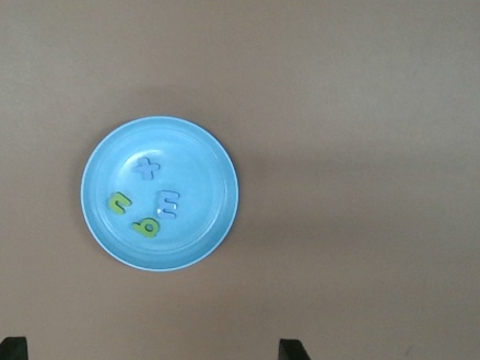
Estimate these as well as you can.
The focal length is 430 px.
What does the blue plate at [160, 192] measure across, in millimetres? 199 mm
